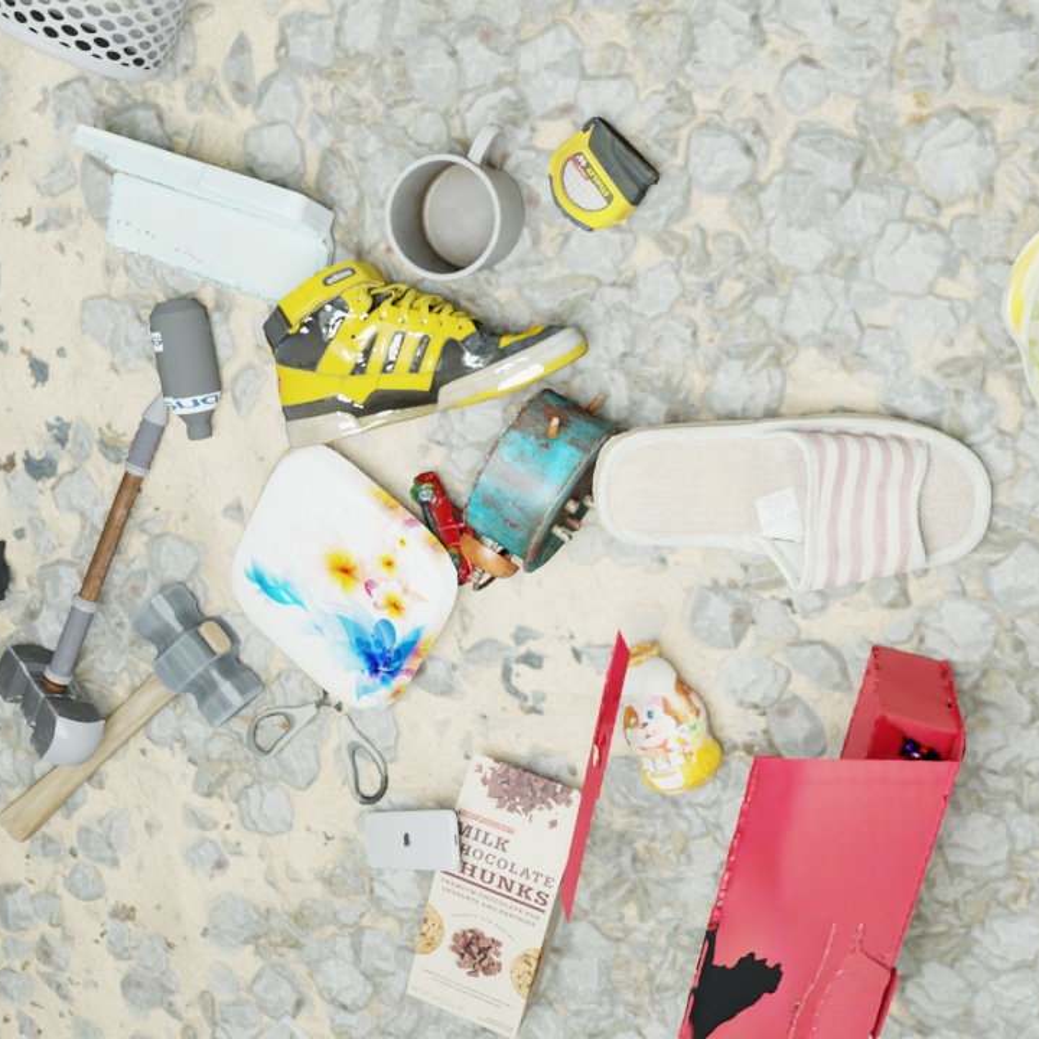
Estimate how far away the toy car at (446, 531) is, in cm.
100.7
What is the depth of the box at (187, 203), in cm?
99.9
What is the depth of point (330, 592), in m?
1.030
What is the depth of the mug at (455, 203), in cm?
92.5
